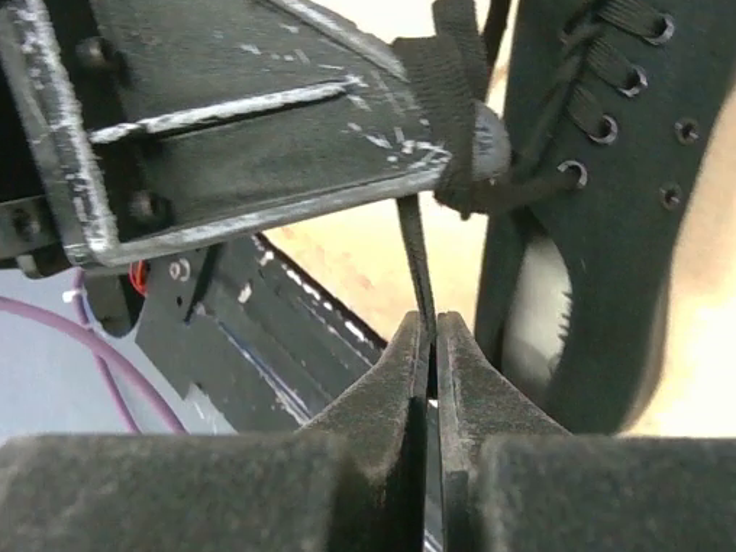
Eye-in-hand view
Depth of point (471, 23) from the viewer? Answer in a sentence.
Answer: Point (471, 23) appears at a camera distance of 12.7 centimeters.
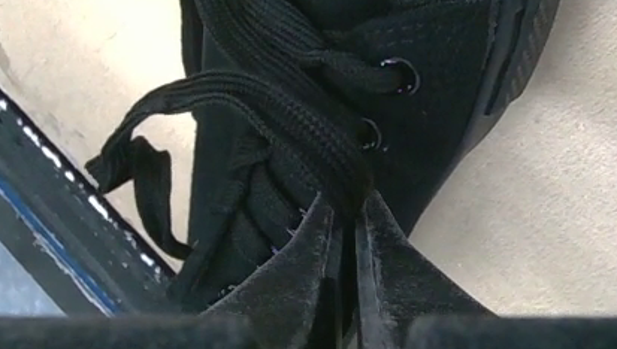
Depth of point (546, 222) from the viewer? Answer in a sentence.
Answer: Point (546, 222) appears at a camera distance of 18.2 centimeters.
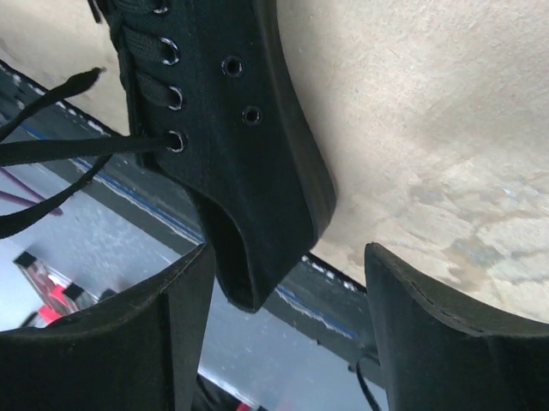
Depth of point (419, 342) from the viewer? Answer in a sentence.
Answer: Point (419, 342) appears at a camera distance of 8.5 centimeters.
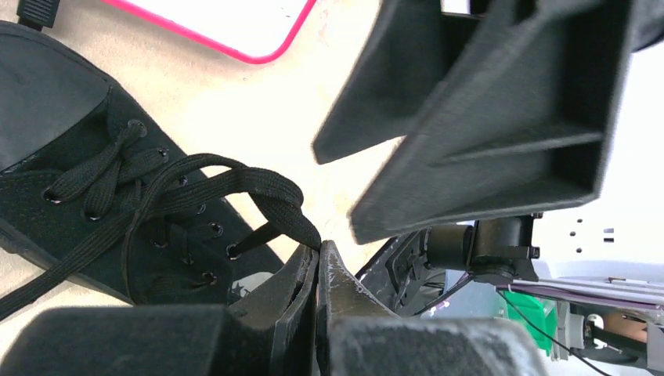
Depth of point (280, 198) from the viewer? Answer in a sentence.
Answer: Point (280, 198) appears at a camera distance of 12.9 centimeters.
